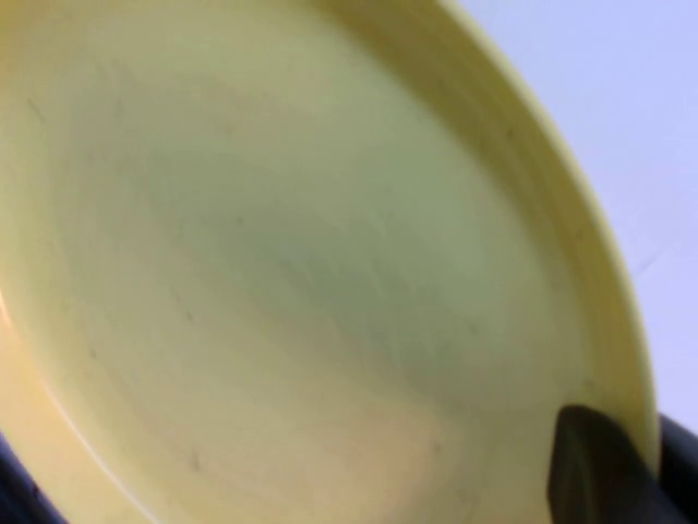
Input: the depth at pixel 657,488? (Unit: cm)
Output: Pixel 657,488 sits 8.6 cm from the camera.
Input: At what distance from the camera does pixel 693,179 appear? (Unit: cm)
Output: From where the picture was taken, pixel 693,179 is about 17.2 cm away.
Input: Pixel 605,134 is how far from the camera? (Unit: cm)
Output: As far as I can tell, pixel 605,134 is 17.9 cm from the camera.
